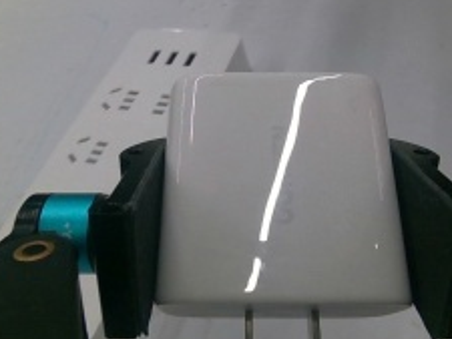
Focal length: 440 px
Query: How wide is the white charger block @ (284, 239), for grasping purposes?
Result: Close to 4.9 cm.
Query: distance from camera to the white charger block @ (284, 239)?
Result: It's roughly 8.9 cm from the lens.
